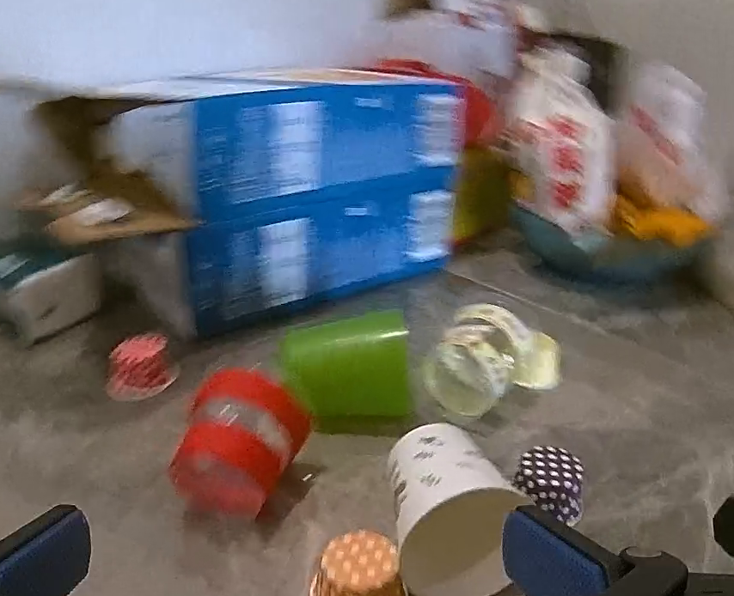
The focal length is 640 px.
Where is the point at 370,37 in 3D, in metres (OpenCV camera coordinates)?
(0.013, -0.381, 0.885)

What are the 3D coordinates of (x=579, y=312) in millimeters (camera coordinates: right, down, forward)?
(209, 11, 606)

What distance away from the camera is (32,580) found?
9.7cm

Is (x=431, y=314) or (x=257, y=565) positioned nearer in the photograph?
(x=257, y=565)

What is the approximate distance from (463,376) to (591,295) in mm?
280

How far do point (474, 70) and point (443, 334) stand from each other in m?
0.47

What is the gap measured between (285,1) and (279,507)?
2.162 ft

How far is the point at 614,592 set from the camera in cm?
8.1

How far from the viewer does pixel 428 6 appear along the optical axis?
2.777ft

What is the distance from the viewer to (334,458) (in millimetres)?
394

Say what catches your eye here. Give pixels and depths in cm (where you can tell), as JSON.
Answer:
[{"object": "yellow-banded clear cup", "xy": [476, 370]}, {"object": "white paper cup", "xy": [445, 514], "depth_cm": 27.0}, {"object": "green cup", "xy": [350, 374], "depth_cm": 40.7}, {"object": "red-banded clear cup", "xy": [239, 456]}]

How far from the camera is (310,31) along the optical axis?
812 millimetres

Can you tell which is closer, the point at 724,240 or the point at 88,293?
the point at 88,293

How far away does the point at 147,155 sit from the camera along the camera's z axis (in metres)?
0.44

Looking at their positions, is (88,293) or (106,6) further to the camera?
(106,6)

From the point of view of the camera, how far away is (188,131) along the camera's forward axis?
1.467 ft

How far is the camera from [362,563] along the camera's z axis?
0.28m

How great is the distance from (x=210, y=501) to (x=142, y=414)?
4.79 inches
